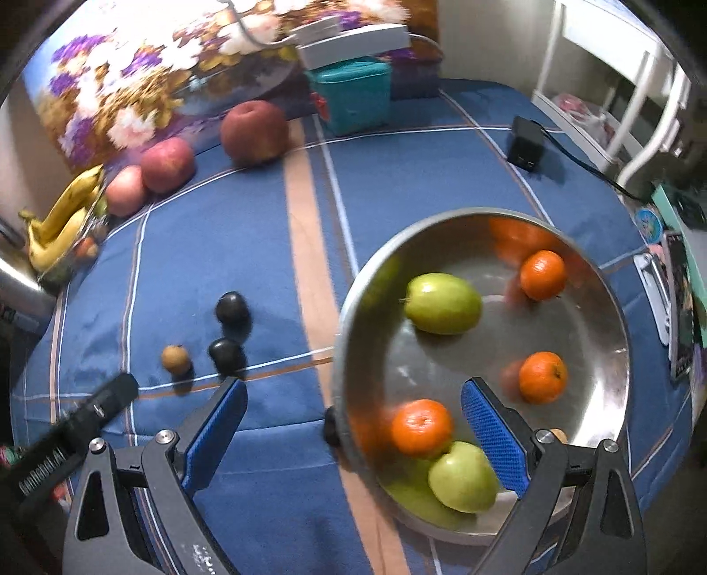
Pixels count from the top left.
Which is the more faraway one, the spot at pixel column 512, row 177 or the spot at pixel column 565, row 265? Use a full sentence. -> Comparing the spot at pixel column 565, row 265 and the spot at pixel column 512, row 177, the more distant object is the spot at pixel column 512, row 177.
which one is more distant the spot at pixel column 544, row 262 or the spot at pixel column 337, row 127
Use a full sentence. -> Of the spot at pixel column 544, row 262 and the spot at pixel column 337, row 127, the one with the larger depth is the spot at pixel column 337, row 127.
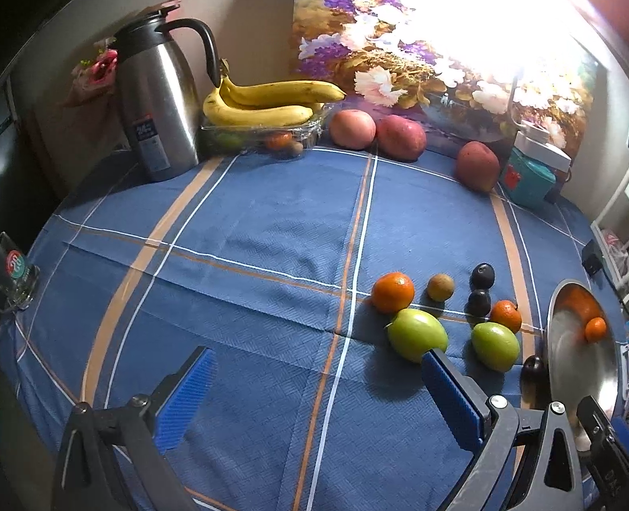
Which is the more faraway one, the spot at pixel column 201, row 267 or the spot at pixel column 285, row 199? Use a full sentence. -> Comparing the spot at pixel column 285, row 199 and the spot at pixel column 201, row 267, the more distant object is the spot at pixel column 285, row 199.
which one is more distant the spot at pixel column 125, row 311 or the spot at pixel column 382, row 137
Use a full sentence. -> Of the spot at pixel column 125, row 311 and the spot at pixel column 382, row 137, the one with the larger depth is the spot at pixel column 382, row 137.
